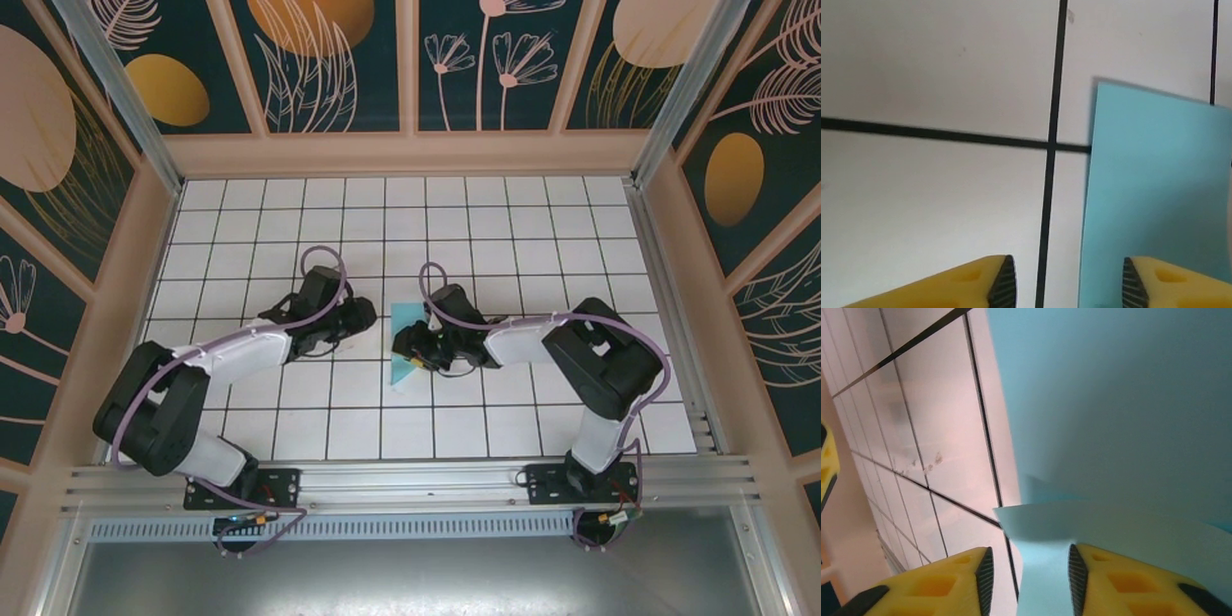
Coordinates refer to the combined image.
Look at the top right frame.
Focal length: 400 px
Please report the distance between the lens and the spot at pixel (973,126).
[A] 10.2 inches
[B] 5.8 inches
B
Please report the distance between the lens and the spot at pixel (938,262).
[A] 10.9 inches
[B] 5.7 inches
B
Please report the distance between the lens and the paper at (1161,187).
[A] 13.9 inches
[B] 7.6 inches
B
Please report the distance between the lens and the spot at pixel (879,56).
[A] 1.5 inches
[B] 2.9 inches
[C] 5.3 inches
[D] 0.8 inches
C
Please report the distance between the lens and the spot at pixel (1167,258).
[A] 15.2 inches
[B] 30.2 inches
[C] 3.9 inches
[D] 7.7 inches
D
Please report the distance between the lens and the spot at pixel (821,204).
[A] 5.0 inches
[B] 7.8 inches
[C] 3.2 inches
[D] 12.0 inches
A
